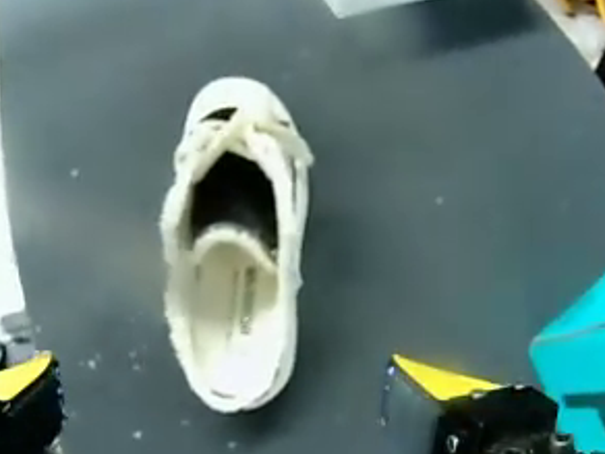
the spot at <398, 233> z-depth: 36.1 centimeters.
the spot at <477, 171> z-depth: 38.7 centimeters.
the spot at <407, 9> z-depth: 45.4 centimeters.
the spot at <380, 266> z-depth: 35.0 centimeters.
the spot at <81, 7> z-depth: 43.9 centimeters.
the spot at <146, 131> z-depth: 38.1 centimeters.
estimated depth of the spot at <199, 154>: 28.2 centimeters.
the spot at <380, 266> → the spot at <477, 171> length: 13.6 centimeters.
